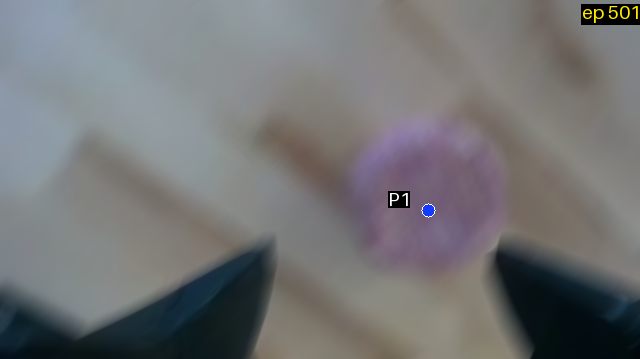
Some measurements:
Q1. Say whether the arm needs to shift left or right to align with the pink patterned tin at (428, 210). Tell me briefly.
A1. The pink patterned tin at (428, 210)? right.

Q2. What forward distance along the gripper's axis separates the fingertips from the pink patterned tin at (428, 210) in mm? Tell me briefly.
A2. Looks like 31 millimetres.

